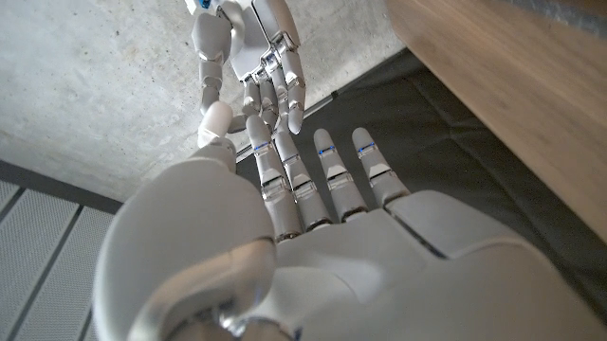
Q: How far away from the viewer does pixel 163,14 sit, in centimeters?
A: approx. 61.4 cm
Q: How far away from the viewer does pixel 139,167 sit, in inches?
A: approx. 40.4 in
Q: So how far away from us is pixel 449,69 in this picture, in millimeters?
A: approx. 486 mm
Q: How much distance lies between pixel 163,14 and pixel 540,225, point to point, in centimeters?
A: approx. 97.6 cm
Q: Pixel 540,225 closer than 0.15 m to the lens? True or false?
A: false
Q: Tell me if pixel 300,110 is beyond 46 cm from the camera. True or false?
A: false
